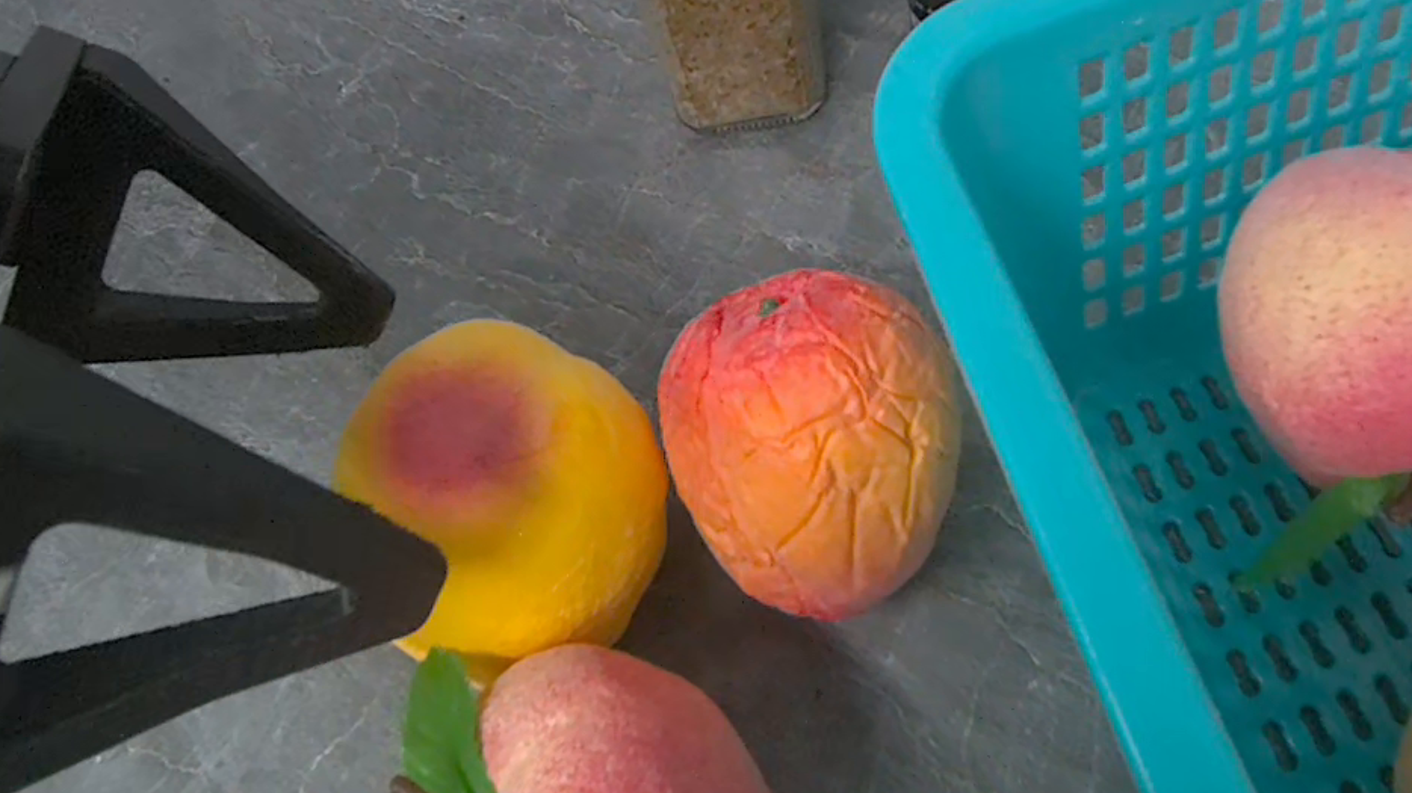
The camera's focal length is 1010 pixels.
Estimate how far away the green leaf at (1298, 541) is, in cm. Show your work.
Real span ≈ 4.0 cm
Edges: (1238, 588), (1382, 477)
Span in the image = sqrt((1382 - 1238)^2 + (588 - 477)^2) = 182 px
Depth = focal length * real span / span in the image = 1010 * 4.0 / 182 = 22.2 cm
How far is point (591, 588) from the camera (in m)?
0.22
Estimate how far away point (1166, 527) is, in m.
0.25
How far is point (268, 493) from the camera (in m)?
0.15
